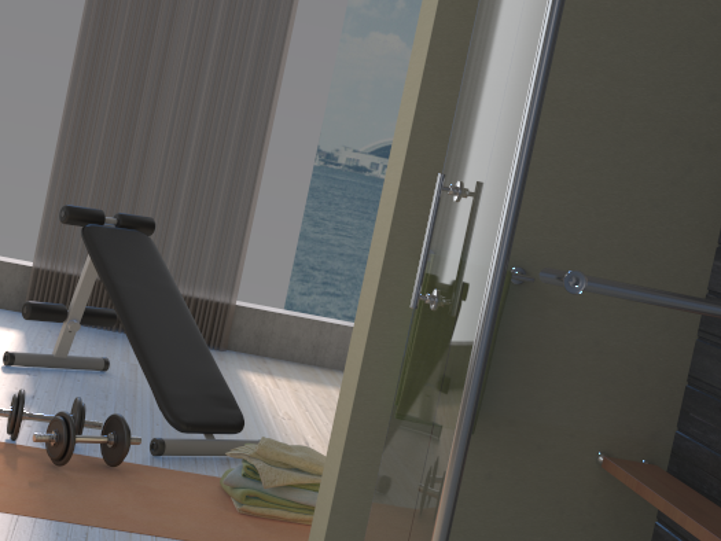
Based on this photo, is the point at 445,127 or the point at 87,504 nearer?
the point at 445,127

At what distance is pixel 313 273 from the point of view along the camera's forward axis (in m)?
38.0

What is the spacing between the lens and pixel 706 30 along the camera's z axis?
2.30 metres

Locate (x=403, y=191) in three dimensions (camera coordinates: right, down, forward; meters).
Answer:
(0.11, -0.20, 3.10)

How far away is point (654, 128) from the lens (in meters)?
2.31

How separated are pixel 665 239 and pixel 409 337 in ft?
2.28

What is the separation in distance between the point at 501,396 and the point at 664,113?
62 cm

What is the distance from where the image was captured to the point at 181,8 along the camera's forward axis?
258 inches

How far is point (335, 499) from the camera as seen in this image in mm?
3164

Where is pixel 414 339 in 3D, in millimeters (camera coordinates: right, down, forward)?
(120, 156, 2761)

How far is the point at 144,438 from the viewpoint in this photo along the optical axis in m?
4.54

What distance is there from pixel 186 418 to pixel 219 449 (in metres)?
0.17

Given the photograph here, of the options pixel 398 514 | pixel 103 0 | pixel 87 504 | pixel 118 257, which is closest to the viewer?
pixel 398 514

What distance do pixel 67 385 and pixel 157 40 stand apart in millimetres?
2217

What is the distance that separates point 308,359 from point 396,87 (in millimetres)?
30783

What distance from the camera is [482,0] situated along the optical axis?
2.73 meters

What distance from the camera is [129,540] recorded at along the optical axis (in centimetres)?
341

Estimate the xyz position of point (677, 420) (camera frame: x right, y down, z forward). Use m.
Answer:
(0.61, 0.29, 2.38)

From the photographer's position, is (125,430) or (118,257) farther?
(118,257)

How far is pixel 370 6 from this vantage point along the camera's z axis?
3736 cm

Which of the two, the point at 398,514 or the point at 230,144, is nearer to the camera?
the point at 398,514

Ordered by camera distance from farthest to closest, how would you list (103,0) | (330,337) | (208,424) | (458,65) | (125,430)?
(330,337) > (103,0) > (208,424) > (125,430) > (458,65)

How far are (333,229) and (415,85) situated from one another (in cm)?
3470
